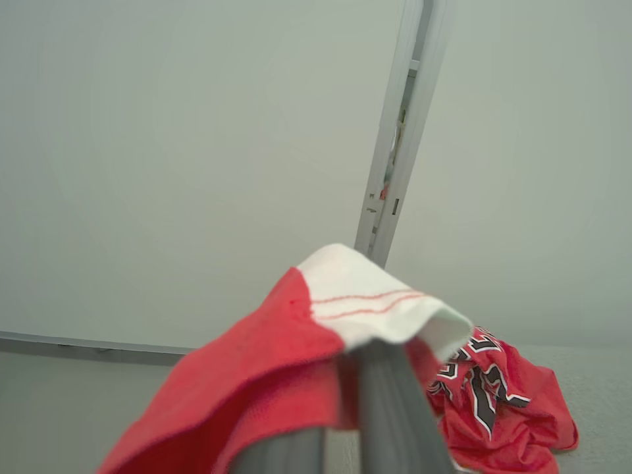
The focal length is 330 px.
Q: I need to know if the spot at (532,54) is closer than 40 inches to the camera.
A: Yes
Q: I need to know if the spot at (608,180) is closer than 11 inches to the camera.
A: No
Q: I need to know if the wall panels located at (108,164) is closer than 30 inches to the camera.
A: Yes
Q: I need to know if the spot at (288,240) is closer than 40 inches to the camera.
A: Yes
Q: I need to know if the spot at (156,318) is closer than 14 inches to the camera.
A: No
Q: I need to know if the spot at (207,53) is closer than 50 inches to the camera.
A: Yes
